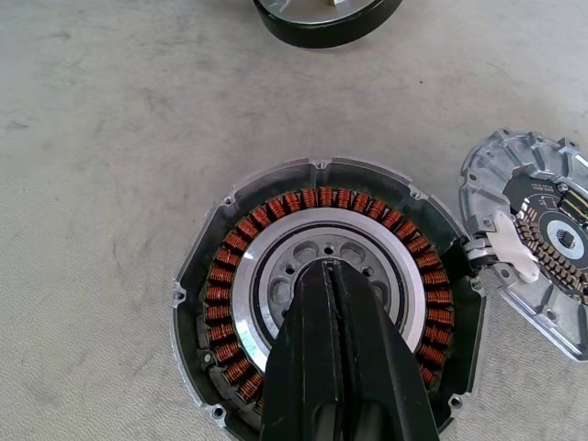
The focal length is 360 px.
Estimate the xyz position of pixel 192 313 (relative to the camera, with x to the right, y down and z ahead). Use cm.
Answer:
(-2.9, 2.8, 10.9)

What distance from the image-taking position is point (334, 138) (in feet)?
0.516

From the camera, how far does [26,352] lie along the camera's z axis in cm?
12.1

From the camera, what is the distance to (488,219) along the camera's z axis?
0.110 m

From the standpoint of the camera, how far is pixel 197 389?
9.3 centimetres

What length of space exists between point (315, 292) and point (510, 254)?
0.218 feet

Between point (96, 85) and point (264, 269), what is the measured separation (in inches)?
5.17

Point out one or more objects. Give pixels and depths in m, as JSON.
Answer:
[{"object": "lid", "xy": [537, 234], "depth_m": 0.120}, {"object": "motor housing", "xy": [274, 261], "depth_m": 0.110}]

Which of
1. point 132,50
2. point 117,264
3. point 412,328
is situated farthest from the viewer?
point 132,50

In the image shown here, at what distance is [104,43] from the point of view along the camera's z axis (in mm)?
183

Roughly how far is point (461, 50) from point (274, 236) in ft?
0.476

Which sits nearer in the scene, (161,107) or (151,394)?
(151,394)

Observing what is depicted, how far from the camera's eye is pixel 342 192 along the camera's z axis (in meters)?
0.120

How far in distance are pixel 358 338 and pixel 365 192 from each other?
2.66 inches

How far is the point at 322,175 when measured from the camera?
123 mm

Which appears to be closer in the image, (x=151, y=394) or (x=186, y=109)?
(x=151, y=394)

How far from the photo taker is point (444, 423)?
0.301 ft

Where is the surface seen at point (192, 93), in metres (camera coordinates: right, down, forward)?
(-0.046, -0.059, 0.169)
